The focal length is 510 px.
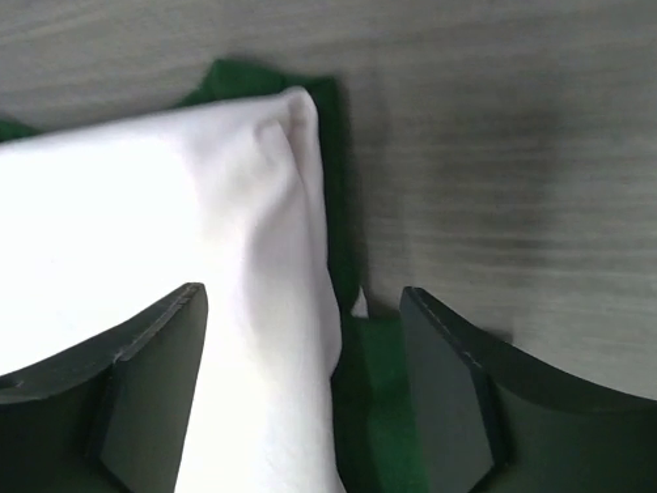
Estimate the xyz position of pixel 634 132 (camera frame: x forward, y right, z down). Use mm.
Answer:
(143, 84, -31)

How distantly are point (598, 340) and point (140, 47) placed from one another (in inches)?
7.97

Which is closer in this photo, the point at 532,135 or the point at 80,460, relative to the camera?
the point at 80,460

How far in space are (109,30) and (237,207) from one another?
0.11 meters

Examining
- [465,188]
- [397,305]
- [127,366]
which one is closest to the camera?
[127,366]

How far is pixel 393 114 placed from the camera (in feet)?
0.56

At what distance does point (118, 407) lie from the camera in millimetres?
85

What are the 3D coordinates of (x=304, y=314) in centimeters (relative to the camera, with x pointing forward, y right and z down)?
(17.3, -0.8, 2.3)

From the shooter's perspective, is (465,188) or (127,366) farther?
(465,188)

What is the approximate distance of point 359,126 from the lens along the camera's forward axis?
177 mm

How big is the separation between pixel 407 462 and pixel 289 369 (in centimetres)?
6.0

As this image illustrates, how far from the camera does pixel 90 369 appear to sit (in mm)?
82

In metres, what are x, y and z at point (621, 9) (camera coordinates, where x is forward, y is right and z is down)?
(0.137, 0.078, -0.063)

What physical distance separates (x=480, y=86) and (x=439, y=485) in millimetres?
112

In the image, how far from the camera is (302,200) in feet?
0.54

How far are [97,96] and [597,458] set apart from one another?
0.23 m

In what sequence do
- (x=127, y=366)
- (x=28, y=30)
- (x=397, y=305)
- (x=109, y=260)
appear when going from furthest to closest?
(x=28, y=30) → (x=109, y=260) → (x=397, y=305) → (x=127, y=366)

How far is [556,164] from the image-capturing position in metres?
0.15

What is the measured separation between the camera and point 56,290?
23.2 centimetres

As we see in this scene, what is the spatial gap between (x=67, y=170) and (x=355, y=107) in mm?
121

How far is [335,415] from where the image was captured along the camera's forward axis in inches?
7.76

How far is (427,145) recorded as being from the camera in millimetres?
168

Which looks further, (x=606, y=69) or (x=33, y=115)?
(x=33, y=115)
